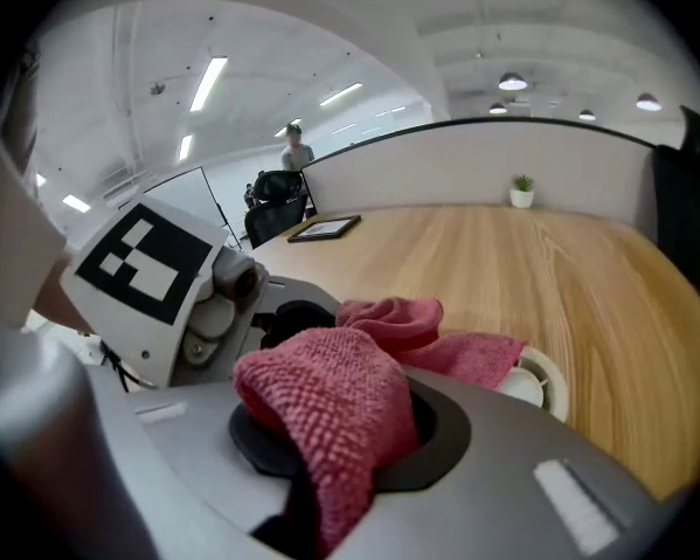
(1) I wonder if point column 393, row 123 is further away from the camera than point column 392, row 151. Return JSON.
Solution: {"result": true}
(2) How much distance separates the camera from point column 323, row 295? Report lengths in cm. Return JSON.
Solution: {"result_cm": 16.0}
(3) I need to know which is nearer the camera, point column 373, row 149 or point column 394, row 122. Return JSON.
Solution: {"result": "point column 373, row 149"}
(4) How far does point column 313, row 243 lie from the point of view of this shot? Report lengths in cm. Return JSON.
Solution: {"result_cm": 49.3}
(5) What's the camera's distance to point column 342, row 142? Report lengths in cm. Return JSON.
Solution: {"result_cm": 473.8}
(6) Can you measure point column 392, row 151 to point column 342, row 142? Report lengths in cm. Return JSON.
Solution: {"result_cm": 580.1}
